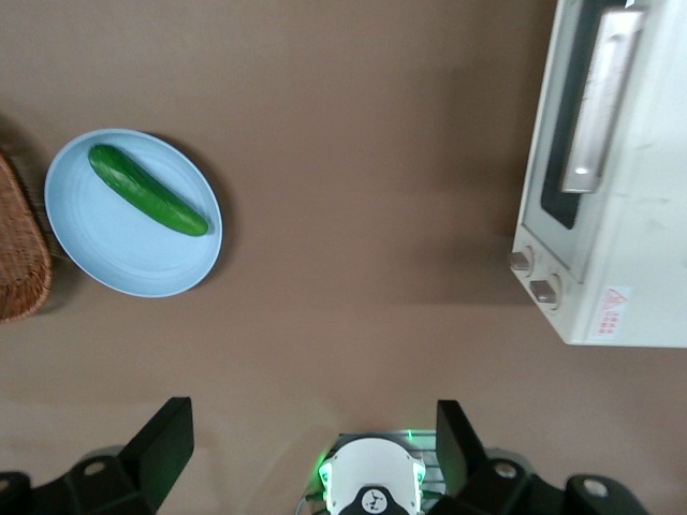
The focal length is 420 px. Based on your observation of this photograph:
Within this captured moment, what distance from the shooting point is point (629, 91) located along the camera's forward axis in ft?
0.980

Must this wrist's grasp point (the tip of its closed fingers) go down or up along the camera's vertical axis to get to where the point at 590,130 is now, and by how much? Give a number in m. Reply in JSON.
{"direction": "up", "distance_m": 0.153}

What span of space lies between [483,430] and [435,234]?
0.374 metres

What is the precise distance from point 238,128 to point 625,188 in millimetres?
410

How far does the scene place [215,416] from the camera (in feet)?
2.291

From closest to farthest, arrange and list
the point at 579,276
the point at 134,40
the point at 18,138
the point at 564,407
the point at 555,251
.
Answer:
the point at 579,276, the point at 555,251, the point at 134,40, the point at 18,138, the point at 564,407

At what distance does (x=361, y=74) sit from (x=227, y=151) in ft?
0.621

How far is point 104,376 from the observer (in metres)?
0.666

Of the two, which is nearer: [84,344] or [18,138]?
[18,138]

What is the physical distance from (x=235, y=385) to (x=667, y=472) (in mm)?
777

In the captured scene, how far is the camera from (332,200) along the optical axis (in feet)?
1.777

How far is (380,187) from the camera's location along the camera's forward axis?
0.534 meters

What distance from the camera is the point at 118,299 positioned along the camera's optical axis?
608mm

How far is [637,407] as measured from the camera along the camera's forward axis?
2.219 feet

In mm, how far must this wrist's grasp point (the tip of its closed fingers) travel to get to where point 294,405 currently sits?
569

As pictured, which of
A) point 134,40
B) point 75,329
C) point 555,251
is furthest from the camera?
point 75,329

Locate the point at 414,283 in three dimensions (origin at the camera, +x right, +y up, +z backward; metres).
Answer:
(0.095, -0.037, -0.590)

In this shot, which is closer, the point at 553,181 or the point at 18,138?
the point at 553,181

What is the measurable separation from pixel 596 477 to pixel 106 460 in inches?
4.43

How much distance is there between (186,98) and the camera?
493 millimetres

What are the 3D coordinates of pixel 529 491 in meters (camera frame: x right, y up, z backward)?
(0.039, -0.051, -0.089)

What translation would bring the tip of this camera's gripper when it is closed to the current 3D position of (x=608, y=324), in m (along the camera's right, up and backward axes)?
(0.244, -0.007, -0.215)

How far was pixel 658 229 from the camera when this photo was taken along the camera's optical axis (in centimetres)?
33.0

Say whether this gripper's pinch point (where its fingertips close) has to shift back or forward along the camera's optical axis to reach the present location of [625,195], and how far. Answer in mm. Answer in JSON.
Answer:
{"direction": "forward", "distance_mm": 165}

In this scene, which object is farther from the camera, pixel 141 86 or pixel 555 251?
pixel 141 86

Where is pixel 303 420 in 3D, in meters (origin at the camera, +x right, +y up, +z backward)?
(-0.076, -0.274, -0.698)

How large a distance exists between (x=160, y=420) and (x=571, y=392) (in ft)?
2.321
